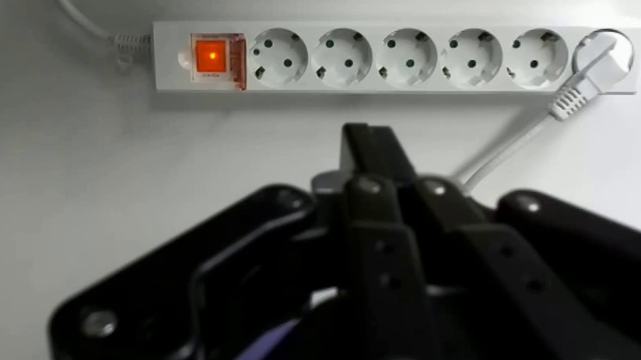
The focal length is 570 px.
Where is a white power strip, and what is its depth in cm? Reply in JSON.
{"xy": [314, 57], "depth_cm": 39.1}
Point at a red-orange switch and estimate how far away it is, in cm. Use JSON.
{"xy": [211, 49], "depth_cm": 39.2}
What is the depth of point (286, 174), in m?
0.445
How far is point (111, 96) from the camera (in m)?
0.431
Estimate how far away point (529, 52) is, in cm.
39.6
